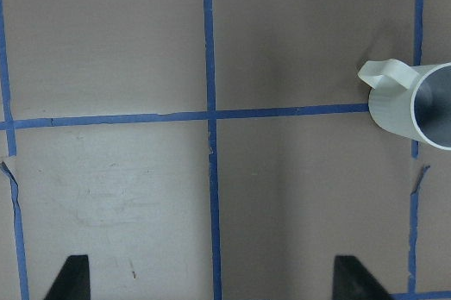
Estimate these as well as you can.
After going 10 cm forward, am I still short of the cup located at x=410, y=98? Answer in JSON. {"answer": true}
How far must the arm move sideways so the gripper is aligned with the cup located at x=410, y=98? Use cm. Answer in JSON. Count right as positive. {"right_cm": 20.4}
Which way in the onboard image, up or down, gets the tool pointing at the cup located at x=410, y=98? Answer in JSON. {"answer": "up"}
